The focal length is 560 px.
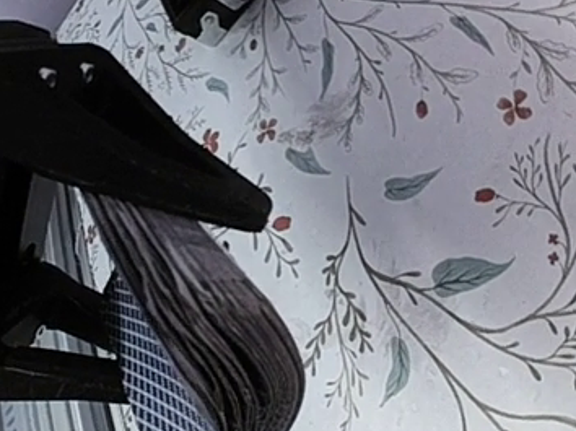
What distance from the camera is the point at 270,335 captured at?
100mm

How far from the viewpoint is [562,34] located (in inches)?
7.43

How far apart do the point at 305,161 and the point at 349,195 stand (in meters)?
0.03

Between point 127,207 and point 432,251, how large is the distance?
4.93 inches

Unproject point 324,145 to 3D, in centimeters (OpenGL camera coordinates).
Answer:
(1.7, 3.2, -25.7)

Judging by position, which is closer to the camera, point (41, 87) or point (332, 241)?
point (41, 87)

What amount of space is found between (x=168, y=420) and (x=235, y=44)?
0.845 ft

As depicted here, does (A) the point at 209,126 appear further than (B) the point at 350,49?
Yes

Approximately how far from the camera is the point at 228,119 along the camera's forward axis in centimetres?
31.0

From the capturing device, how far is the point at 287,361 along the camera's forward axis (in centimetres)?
10.4

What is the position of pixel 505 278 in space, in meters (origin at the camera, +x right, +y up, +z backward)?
(0.076, -0.023, -0.184)

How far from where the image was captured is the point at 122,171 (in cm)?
11.8

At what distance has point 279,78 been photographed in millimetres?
290

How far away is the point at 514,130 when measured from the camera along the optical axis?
195 mm

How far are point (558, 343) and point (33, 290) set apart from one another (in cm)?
17.3

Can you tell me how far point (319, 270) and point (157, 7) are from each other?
28.1 cm

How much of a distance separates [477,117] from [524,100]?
0.02m

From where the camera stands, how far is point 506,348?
17.7 cm

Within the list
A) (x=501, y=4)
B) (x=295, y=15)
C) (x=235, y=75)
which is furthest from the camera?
(x=235, y=75)

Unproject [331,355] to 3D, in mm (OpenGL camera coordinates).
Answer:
(18, -58, -224)

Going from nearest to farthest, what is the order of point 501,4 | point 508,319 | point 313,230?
1. point 508,319
2. point 501,4
3. point 313,230

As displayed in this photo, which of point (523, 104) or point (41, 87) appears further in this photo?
point (523, 104)

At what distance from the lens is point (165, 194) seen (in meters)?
0.12
